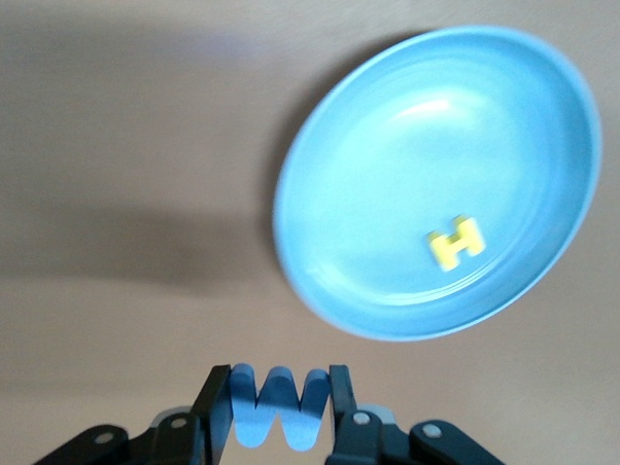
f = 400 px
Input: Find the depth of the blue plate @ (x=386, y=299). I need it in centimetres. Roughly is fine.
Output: around 28 centimetres
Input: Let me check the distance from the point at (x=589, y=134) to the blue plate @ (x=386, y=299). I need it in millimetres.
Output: around 158 millimetres
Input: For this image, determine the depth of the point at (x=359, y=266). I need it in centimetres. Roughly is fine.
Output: around 27 centimetres
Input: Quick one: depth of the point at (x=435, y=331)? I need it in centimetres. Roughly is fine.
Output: around 28 centimetres
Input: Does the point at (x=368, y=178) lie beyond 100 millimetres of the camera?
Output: yep
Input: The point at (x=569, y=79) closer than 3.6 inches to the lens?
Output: nope
